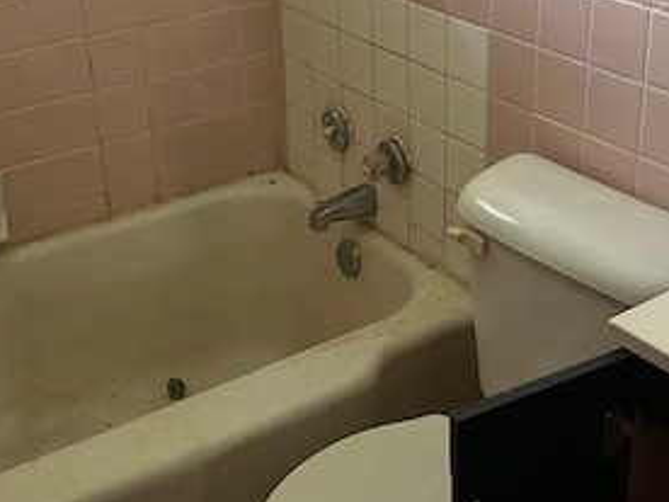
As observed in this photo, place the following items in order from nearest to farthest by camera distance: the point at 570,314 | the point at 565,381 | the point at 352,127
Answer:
the point at 565,381 → the point at 570,314 → the point at 352,127

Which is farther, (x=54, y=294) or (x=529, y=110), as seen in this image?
(x=54, y=294)

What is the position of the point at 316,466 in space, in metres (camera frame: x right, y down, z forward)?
(-0.02, 0.30, 1.69)

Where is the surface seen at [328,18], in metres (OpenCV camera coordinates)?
(-0.01, -0.44, 2.21)

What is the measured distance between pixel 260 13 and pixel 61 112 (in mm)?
447

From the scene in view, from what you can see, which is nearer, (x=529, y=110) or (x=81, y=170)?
(x=529, y=110)

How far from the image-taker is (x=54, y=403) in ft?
7.69

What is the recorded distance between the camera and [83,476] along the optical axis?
67.3 inches

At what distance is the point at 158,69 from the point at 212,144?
0.21 m

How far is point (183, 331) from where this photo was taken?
2447mm

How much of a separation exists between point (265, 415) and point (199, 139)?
30.7 inches

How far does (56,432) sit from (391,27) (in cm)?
100

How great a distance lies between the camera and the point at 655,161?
1.62m

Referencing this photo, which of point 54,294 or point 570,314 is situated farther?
point 54,294

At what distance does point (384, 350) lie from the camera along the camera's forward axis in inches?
76.0

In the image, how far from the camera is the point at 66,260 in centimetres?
230

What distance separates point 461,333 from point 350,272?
0.33 metres

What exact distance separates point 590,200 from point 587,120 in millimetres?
146

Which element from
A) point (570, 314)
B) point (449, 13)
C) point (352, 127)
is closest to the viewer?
point (570, 314)

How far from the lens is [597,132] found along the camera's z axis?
1.69 m

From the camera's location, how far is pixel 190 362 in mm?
2458

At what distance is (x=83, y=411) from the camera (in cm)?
235

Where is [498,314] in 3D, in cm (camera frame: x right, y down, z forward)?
(23, 9, 170)
